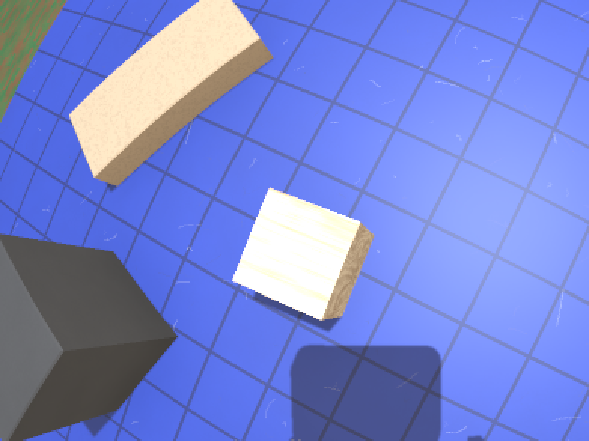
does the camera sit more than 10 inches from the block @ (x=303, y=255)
No.
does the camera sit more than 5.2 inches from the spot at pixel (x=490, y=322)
Yes.
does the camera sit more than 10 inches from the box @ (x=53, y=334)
No.
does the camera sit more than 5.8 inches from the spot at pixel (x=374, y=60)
Yes.
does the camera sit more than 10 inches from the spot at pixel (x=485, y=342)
No.
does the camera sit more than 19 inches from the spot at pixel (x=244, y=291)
No.
